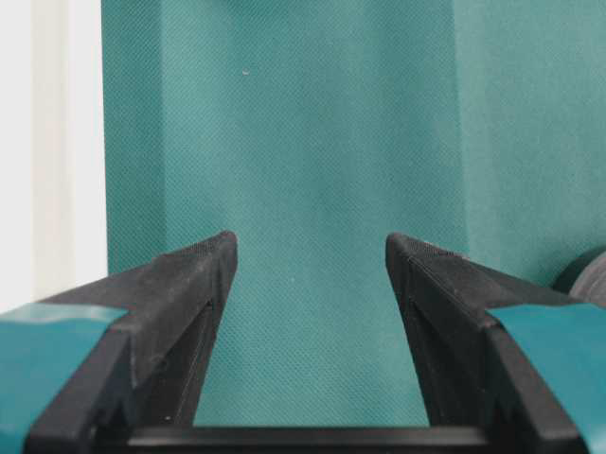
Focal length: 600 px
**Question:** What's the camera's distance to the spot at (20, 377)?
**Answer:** 90 mm

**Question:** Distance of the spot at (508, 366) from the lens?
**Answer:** 88 mm

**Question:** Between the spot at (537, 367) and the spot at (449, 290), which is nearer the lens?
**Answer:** the spot at (537, 367)

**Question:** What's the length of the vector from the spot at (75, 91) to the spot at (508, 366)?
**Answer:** 161 mm

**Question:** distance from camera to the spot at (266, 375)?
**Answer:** 228 mm

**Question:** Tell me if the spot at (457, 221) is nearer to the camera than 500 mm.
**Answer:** yes

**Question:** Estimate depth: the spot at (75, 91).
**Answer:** 194 mm

